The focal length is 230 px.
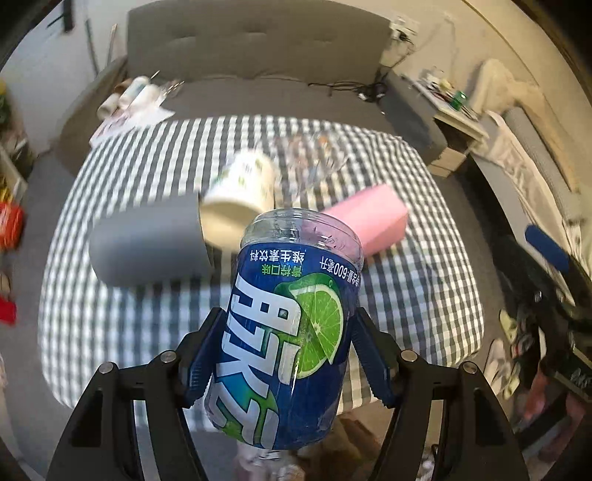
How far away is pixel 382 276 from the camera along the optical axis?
0.756 feet

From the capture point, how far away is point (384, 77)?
756 millimetres

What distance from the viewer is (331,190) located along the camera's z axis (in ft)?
0.88

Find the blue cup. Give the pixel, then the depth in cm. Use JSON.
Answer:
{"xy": [292, 333], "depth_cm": 8.1}

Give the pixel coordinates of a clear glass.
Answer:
[314, 159]

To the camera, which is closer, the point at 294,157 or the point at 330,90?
the point at 294,157

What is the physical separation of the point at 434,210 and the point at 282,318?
0.33 m

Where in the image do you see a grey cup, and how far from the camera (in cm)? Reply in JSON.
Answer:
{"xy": [148, 246], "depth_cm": 14.0}

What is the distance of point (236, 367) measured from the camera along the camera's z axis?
79mm

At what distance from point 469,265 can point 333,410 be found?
0.32m

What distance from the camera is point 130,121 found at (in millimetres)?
557

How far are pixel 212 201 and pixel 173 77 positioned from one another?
1003 mm

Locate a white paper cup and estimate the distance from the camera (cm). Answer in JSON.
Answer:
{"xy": [242, 188], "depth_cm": 16.8}

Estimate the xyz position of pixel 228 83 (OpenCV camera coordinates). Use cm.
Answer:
(-24.1, -69.6, 72.0)

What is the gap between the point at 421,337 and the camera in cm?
20.6

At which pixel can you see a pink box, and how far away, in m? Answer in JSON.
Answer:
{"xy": [370, 218], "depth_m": 0.191}

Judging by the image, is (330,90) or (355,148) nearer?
(355,148)

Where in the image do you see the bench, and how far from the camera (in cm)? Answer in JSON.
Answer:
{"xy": [436, 281], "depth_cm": 24.0}

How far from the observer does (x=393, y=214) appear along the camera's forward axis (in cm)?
19.5

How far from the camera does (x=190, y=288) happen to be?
7.60 inches

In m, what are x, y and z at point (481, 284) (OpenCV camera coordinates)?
(1.019, 0.165, 0.870)

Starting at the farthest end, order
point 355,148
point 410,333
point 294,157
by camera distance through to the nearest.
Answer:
1. point 355,148
2. point 294,157
3. point 410,333

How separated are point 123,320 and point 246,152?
7.90 inches
